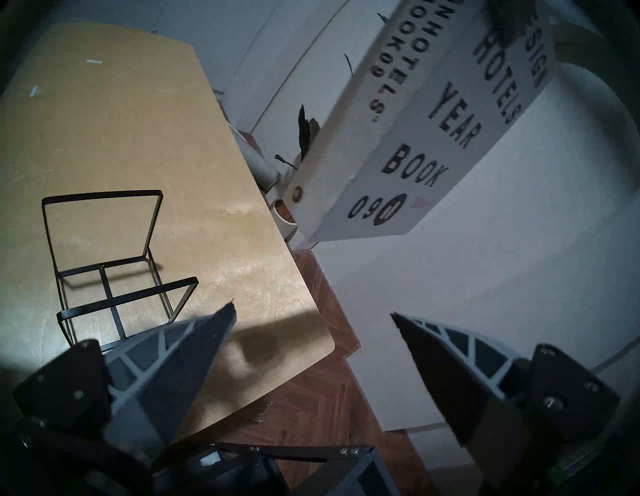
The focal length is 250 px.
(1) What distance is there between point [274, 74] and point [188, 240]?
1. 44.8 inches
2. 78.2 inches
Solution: 2.
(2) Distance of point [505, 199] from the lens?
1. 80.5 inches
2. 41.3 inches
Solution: 2.
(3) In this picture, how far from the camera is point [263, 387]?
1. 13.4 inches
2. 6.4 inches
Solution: 1.
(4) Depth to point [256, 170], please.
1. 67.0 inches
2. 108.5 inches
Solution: 1.
